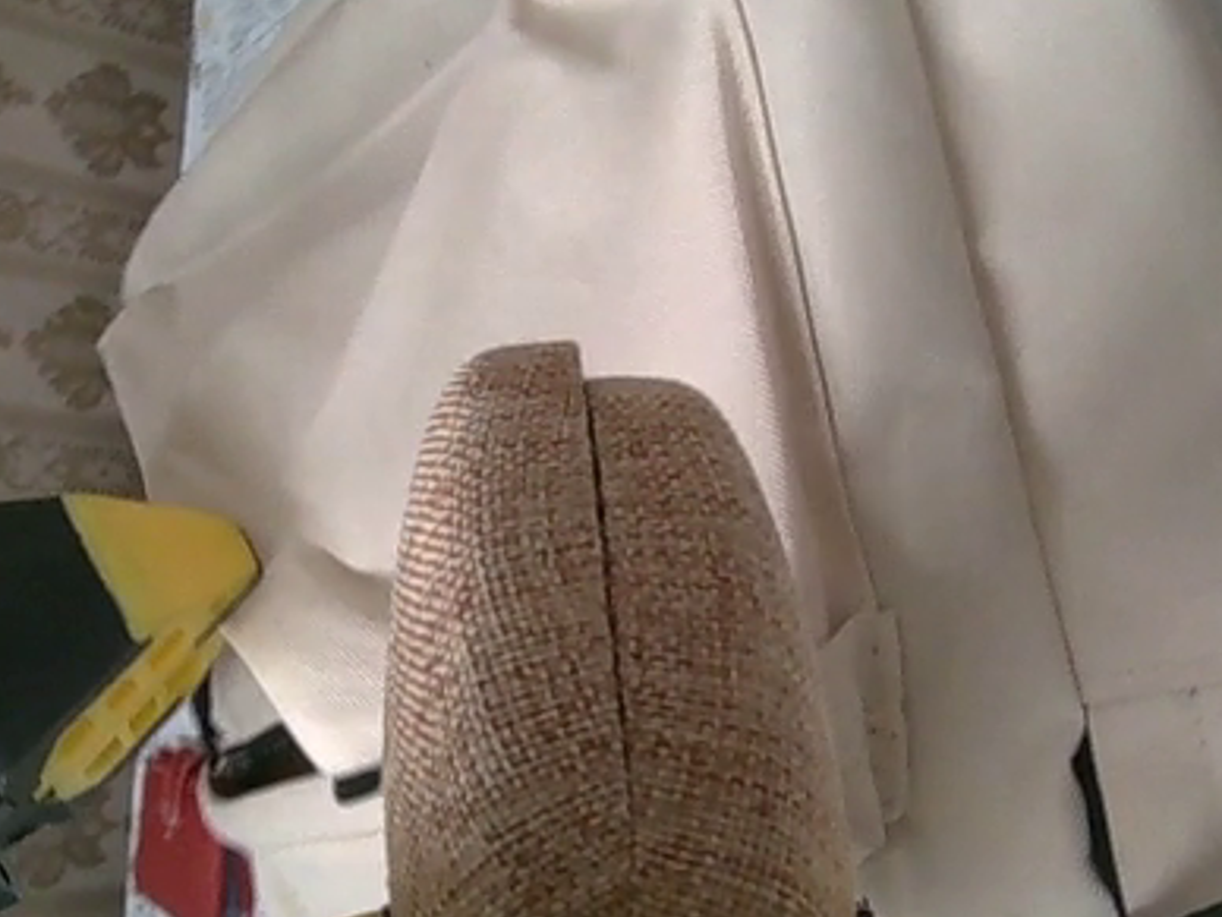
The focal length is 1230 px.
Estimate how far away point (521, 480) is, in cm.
8.3
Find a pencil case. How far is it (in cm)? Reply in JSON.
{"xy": [606, 817], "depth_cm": 7.2}
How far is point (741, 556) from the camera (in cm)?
8.2
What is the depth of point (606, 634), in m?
0.076
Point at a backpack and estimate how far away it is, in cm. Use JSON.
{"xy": [1015, 345], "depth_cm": 20.6}
